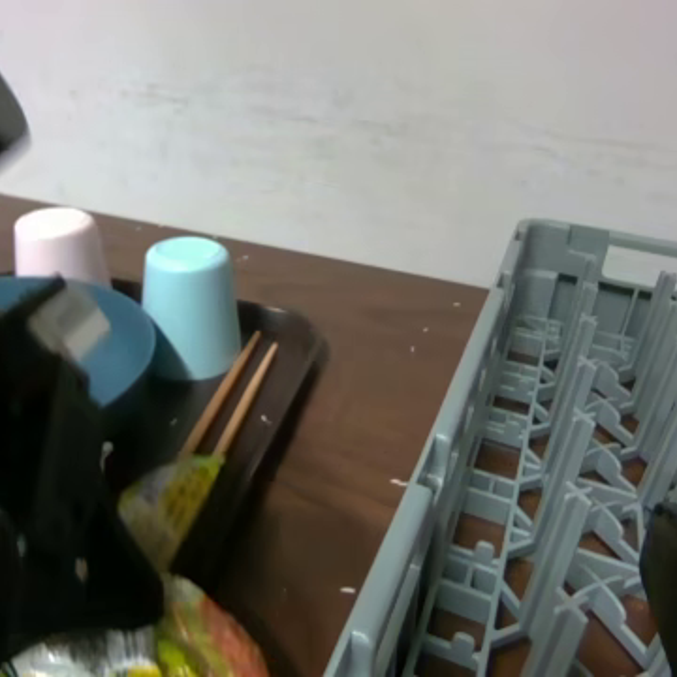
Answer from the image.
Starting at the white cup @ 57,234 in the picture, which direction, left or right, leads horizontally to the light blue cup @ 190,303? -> right
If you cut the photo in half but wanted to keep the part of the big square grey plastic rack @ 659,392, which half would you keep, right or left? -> right
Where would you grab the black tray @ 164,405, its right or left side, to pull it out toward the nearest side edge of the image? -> left
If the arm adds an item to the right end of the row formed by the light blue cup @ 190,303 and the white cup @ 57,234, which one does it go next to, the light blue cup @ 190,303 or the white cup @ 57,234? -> the light blue cup
